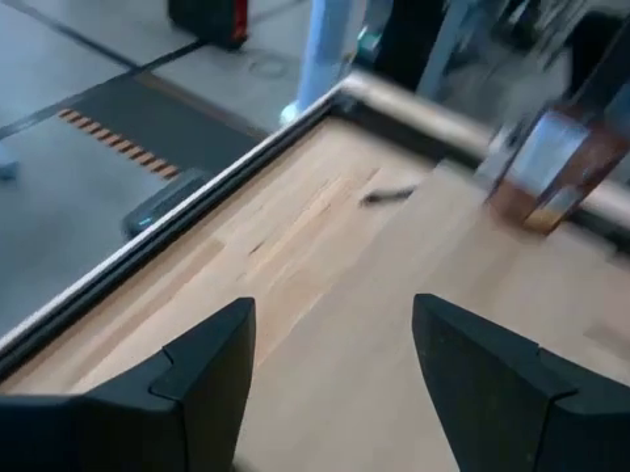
Query: How much lateral travel brings the tool tip in line with the jar near [551, 165]? I need it in centimetres. Roughly is fine. Tell me briefly.
Result: 23cm to the right, more or less.
Query: If the end effector travels 50cm straight along where it's pointed, does it stop short of the jar near [551, 165]? Yes or no?
Result: no
